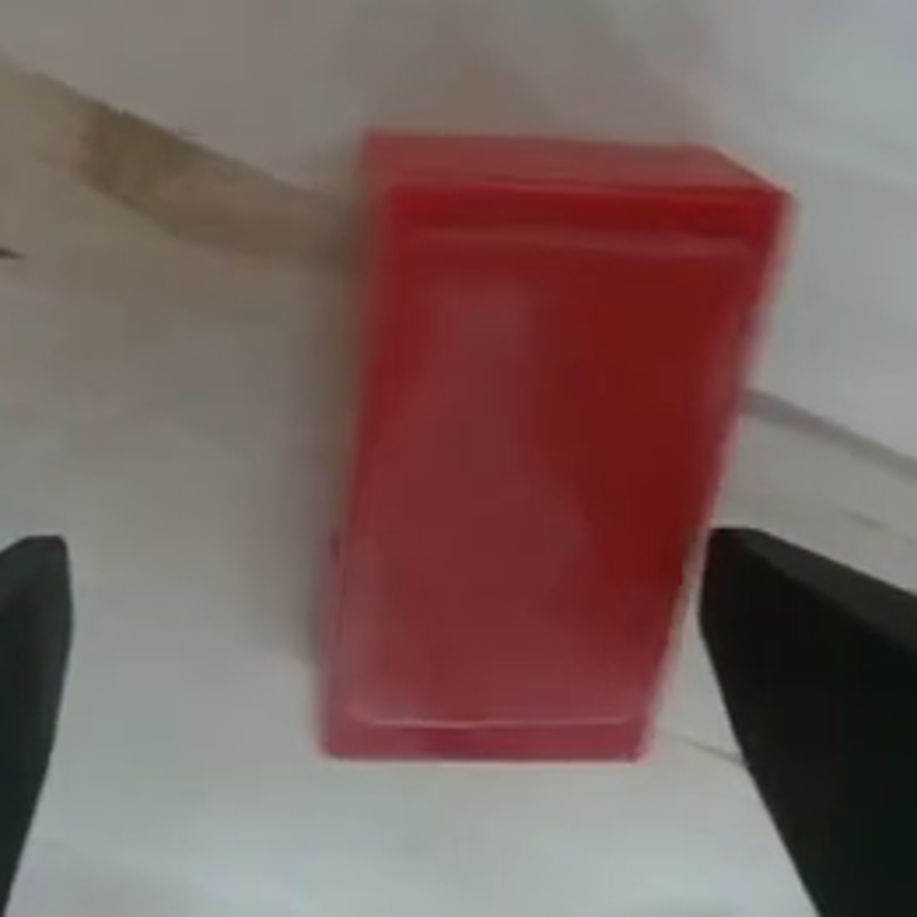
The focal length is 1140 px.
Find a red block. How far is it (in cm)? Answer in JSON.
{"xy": [547, 446], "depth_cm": 10.5}
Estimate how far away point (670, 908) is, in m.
0.166
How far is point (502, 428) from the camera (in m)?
0.104
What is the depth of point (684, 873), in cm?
16.3
